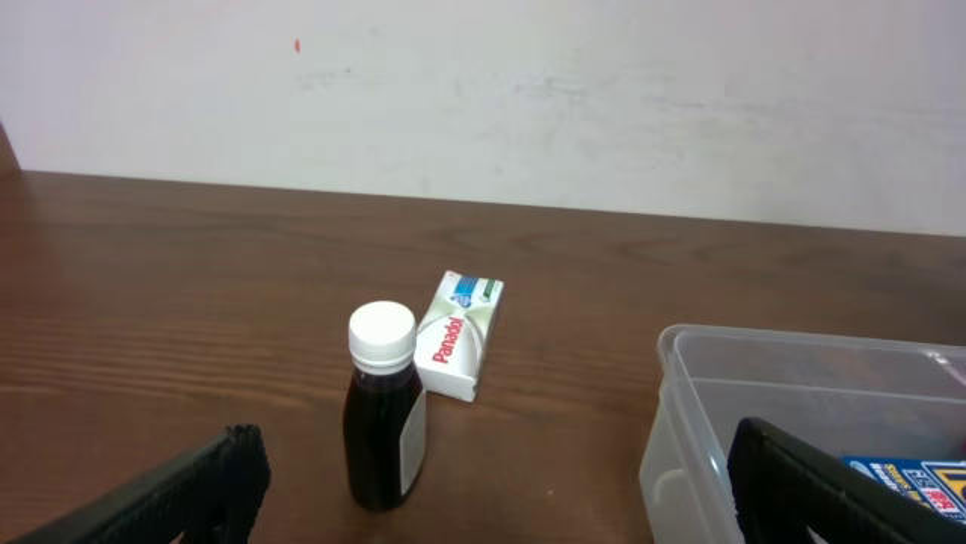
Q: Hey, is the hand aimed at the small box near (455, 331) to within about 5 centimetres? Answer yes or no.
A: No
Q: From the wrist camera view, how far is the container near (864, 395) from the fingertips? A rough figure will do.
A: 27 centimetres
Q: The small box near (455, 331) is how far from the camera? A rough figure will do.
A: 35 centimetres
Q: Is the bottle near (384, 416) less than 30 centimetres away from the gripper tips or not? Answer yes or no.
A: Yes
Q: What's the forward offset of the white cap near (381, 322) from the fingertips along the tool axis? A rough figure will do.
A: 12 centimetres
